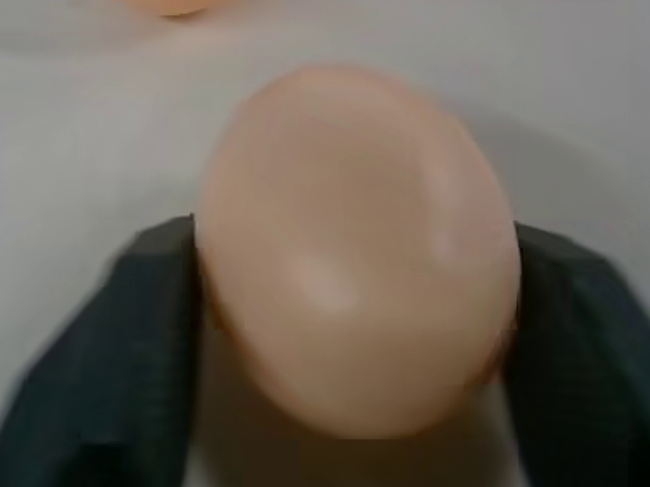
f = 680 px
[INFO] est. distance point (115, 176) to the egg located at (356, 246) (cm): 5.6
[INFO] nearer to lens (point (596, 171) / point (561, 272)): point (561, 272)
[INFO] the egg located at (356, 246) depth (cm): 7.8
